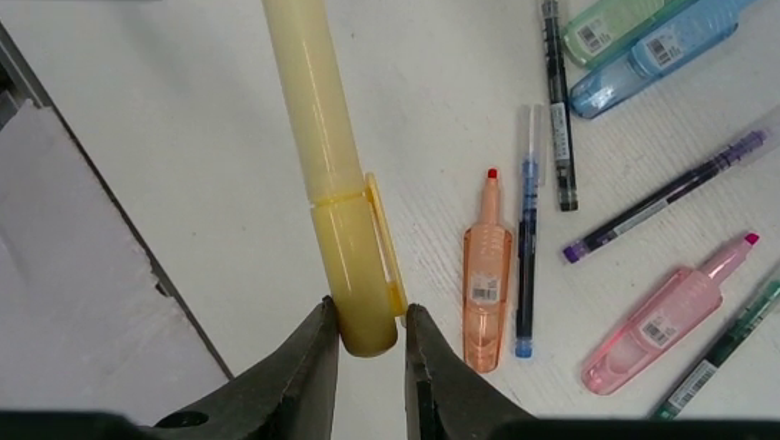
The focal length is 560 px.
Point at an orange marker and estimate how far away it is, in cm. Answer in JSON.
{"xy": [487, 240], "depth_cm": 31.3}
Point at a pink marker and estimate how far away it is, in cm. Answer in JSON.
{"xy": [690, 297], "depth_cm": 28.8}
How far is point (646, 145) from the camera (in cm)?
29.5
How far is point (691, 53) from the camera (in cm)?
27.4
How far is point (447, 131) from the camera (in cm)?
32.3
